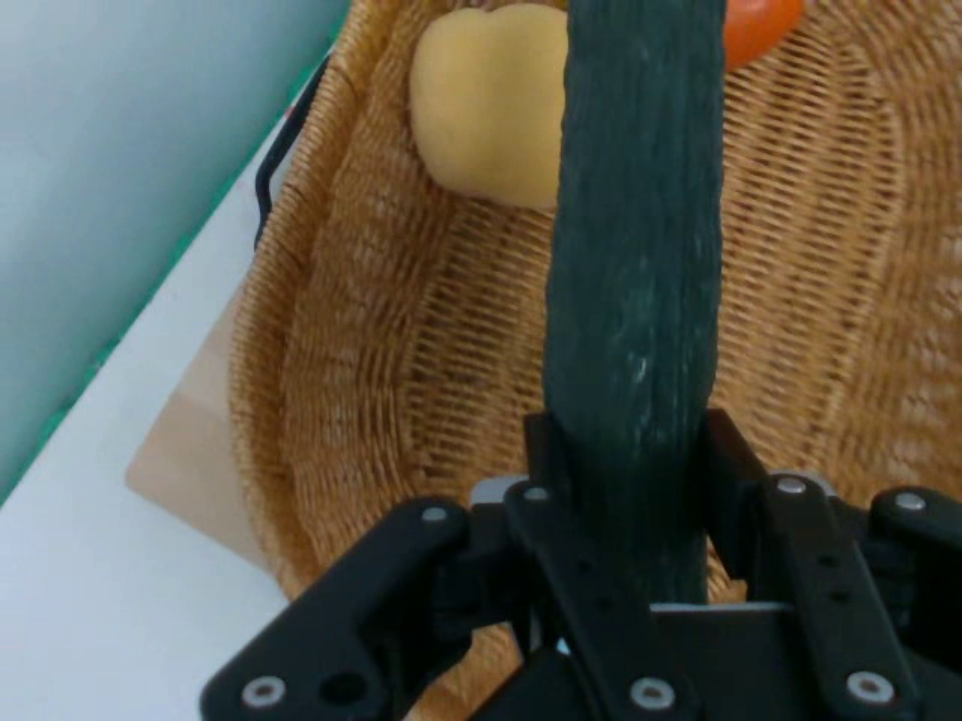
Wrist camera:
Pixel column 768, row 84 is 21 mm above the tabletop.
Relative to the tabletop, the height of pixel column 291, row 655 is 275 mm.
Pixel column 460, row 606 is 242 mm above the tabletop.
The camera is 386 mm above the tabletop.
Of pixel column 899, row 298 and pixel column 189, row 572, pixel column 899, row 298 is higher.
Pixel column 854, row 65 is 21 mm above the tabletop.
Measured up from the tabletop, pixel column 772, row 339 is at 18 mm.
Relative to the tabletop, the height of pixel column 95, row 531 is 0 mm.
